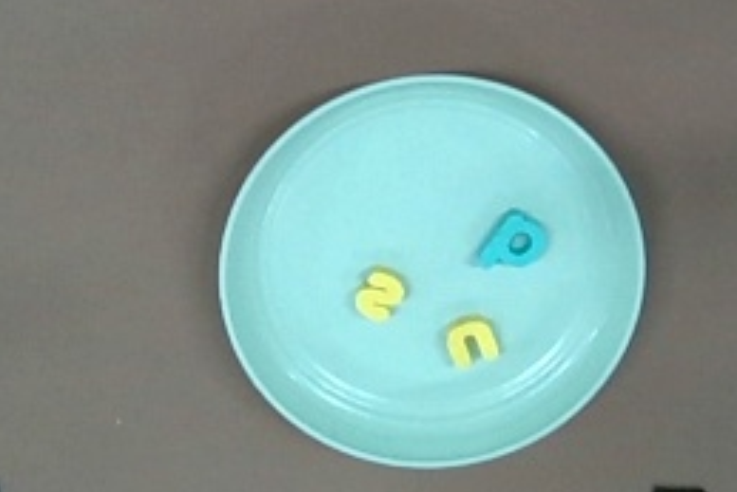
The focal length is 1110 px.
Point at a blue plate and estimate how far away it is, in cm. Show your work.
Position in the image: (431, 263)
Endpoints: (220, 273), (644, 273)
Apparent span = 644 - 220 = 424 px
Actual span: about 19.8 cm
Depth = focal length * actual span / apparent span = 1110 * 19.8 / 424 = 51.8 cm
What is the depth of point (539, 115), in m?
0.498
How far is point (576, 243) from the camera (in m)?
0.530
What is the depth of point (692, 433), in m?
0.568
